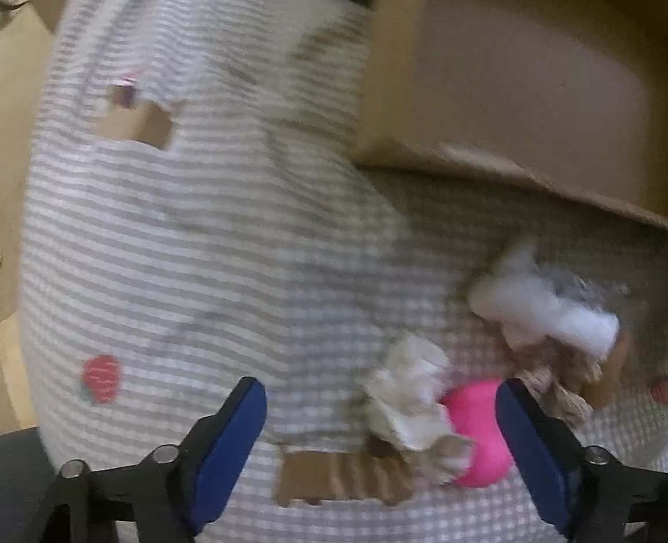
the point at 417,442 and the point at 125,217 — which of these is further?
the point at 125,217

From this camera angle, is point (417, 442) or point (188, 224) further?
point (188, 224)

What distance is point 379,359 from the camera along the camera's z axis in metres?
0.157

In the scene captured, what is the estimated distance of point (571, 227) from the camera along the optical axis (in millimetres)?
161

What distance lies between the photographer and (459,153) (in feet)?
0.293

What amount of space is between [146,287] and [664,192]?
350 millimetres

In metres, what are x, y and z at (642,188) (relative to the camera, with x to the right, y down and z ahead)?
(0.219, -0.064, 0.182)

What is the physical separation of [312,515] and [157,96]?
0.734ft

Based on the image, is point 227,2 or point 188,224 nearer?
point 188,224

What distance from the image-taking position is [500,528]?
0.130 m

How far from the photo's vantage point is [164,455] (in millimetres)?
69

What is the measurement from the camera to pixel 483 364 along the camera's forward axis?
0.159 meters

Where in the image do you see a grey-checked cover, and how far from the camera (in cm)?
[181, 267], 15.7 cm

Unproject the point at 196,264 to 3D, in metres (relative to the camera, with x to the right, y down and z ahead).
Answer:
(-0.064, -0.004, 0.157)

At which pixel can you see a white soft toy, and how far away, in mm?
[542,308], 126 mm

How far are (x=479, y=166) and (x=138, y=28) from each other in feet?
0.788

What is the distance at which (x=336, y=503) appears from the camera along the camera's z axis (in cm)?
13.2

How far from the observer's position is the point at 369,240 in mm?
151

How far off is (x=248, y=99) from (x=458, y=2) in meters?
0.137

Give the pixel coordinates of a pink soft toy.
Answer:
(477, 440)

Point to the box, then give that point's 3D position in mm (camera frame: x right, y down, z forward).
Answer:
(587, 62), at (166, -147, 167)
